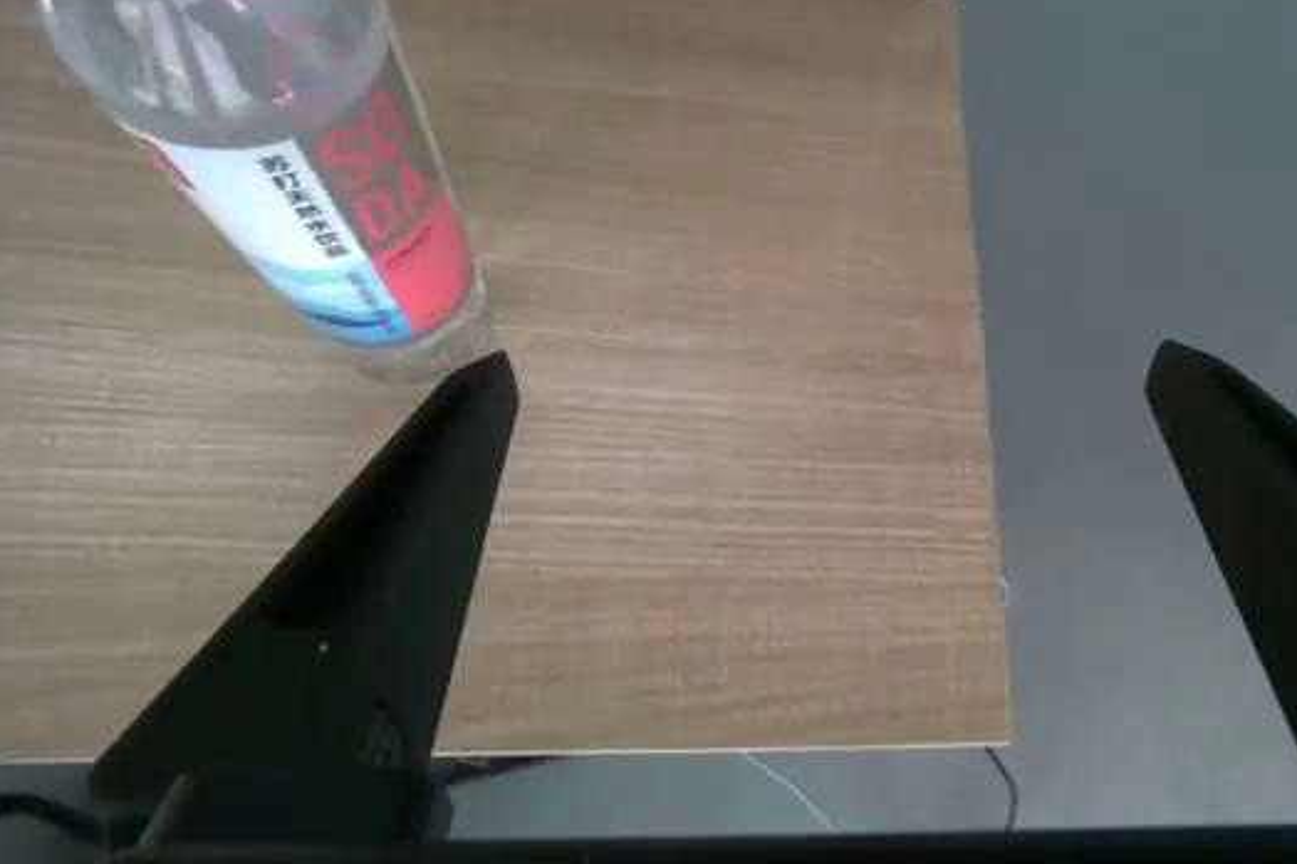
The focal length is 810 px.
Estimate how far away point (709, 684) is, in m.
0.284
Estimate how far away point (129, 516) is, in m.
0.263
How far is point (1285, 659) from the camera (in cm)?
8.9
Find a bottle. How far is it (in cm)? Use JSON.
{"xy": [236, 63], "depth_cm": 13.6}
